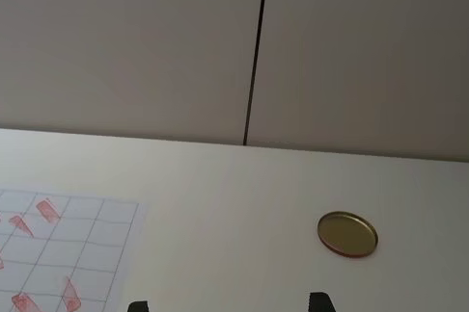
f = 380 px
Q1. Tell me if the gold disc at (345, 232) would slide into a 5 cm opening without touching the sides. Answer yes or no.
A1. no

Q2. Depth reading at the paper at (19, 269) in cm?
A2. 35.8

